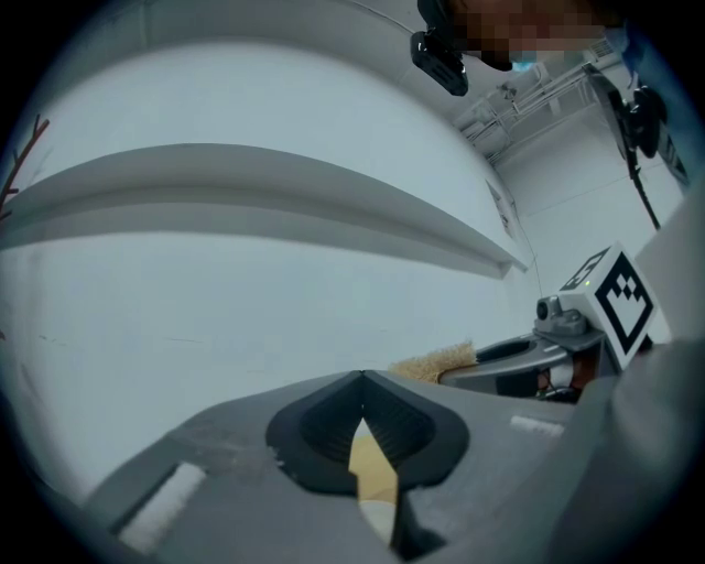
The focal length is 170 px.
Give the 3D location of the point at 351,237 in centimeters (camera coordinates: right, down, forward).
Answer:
(-1.2, -15.1, 52.8)

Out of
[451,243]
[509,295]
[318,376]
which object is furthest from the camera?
[509,295]

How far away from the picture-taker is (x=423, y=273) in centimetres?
65.8

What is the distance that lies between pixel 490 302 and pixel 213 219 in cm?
147.7

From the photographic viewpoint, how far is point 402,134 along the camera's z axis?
1.813 feet

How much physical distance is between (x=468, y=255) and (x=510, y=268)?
2.169 feet

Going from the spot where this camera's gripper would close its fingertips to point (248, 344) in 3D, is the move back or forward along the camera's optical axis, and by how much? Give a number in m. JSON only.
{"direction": "forward", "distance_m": 0.233}

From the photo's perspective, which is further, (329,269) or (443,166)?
(443,166)

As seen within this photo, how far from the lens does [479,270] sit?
0.944 m

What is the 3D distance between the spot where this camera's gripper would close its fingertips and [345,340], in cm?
36.6

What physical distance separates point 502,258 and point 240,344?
5.370 feet

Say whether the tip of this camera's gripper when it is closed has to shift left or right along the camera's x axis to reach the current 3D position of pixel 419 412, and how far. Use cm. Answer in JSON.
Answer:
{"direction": "right", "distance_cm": 2.0}

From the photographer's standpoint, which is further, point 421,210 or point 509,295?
point 509,295

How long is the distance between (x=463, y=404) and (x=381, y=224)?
0.612 metres

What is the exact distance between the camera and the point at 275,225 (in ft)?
1.386

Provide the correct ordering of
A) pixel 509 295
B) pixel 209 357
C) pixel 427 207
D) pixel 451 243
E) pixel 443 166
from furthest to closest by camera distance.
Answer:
1. pixel 509 295
2. pixel 451 243
3. pixel 443 166
4. pixel 427 207
5. pixel 209 357

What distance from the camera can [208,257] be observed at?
329 mm

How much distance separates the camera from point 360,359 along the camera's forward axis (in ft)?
1.531

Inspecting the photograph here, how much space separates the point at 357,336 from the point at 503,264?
1469 mm

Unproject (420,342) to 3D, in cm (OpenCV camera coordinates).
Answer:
(24.4, 22.1, 58.4)

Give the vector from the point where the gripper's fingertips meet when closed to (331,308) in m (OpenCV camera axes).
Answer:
(-0.076, 0.017, 0.345)

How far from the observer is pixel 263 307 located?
376mm

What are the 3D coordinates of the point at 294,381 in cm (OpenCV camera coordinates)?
(-15.5, 25.0, 37.4)

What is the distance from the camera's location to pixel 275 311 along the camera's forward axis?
1.272 ft

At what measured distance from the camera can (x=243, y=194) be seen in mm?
388

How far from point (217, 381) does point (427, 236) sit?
90.6 cm
